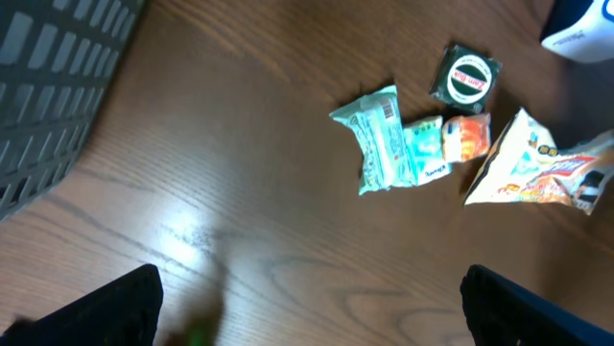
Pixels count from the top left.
(1) What side-to-side motion aligns the claw with the grey slotted basket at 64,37 in centimetres? Positive means right.
Solution: -16
(2) how much further forward from the gripper tips to the snack bag at 465,130
(in centimetres)
Solution: 27
(3) how much to nudge the hand left or right for the teal packet at 369,115
(in centimetres) Count right as positive.
Solution: 7
(4) you need to point at the grey slotted basket - up or down in your camera picture?
Solution: up
(5) need to line the fingers up with the snack bag at 465,130, which way, left or right?
Solution: right
